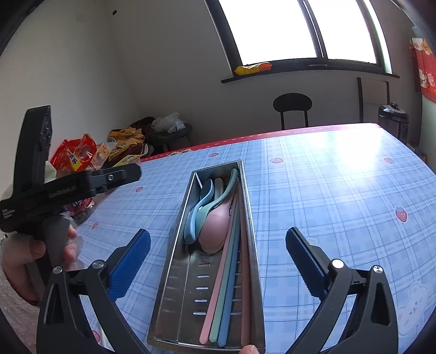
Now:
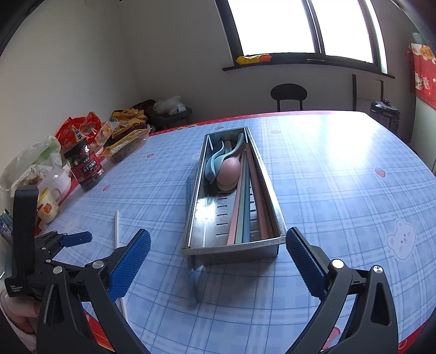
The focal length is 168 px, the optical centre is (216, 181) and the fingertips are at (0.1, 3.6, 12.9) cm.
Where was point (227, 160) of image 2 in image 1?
[212, 212]
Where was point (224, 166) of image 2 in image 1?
[209, 222]
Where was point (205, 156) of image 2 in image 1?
[188, 204]
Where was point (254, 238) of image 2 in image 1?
[236, 323]
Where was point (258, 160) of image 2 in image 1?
[247, 215]
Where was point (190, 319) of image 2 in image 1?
out of view
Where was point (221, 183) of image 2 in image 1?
[203, 246]
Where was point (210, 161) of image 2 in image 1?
[191, 215]
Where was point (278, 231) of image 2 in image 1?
[257, 339]
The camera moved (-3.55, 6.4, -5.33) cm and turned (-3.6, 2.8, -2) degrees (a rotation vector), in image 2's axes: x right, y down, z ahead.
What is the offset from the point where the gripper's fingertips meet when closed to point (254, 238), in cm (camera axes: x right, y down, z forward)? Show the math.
Match in image 1: (236, 323)
Lens distortion: too large to triangulate
Estimated depth ≈ 18.1 cm
Right of the camera ≈ 4.3 cm
Down from the camera ≈ 6.5 cm
From the fingertips = (right, down, depth) - fingertips = (4.3, 6.5, 18.1) - (0.1, 3.6, 12.9) = (4.2, 2.9, 5.2) cm
If I closed now, would that point be between the fingertips? no
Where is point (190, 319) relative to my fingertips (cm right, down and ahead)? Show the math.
Match in image 1: out of view, so can't triangulate
Estimated depth ≈ 11.9 cm
Right of the camera ≈ -2.6 cm
Down from the camera ≈ 13.2 cm
From the fingertips = (right, down, depth) - fingertips = (-2.6, 13.2, 11.9) - (0.1, 3.6, 12.9) = (-2.7, 9.6, -1.0) cm
If I closed now, would that point be between the fingertips? no
